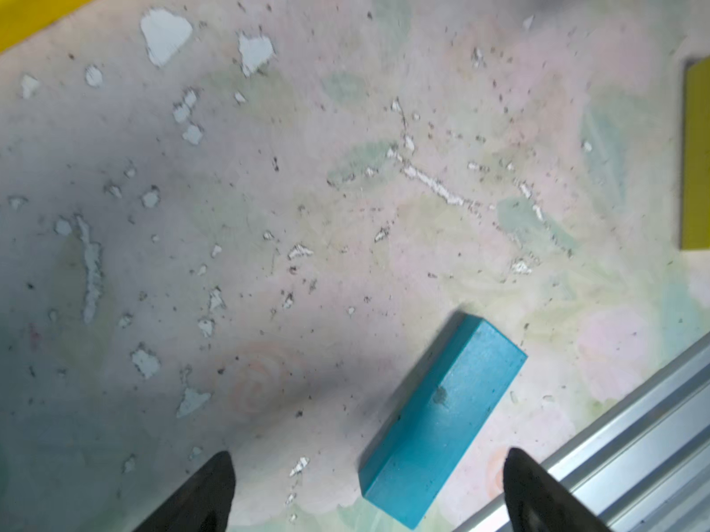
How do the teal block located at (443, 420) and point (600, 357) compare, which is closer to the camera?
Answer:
the teal block located at (443, 420)
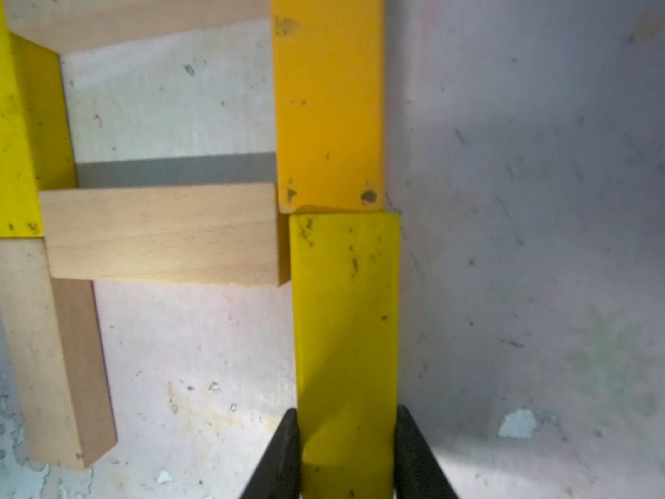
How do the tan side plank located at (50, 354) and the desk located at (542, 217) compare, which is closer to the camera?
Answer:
the desk
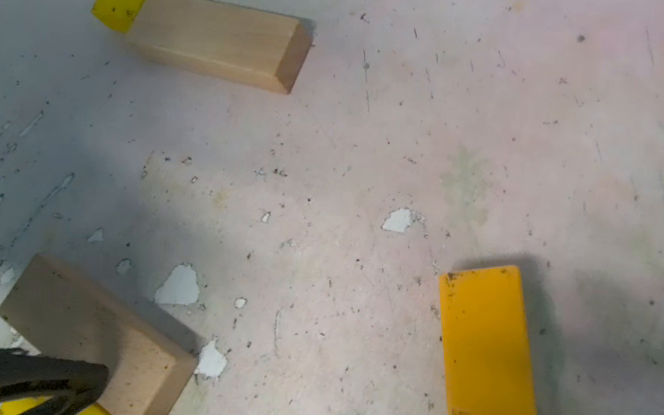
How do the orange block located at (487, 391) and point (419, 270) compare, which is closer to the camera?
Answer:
the orange block located at (487, 391)
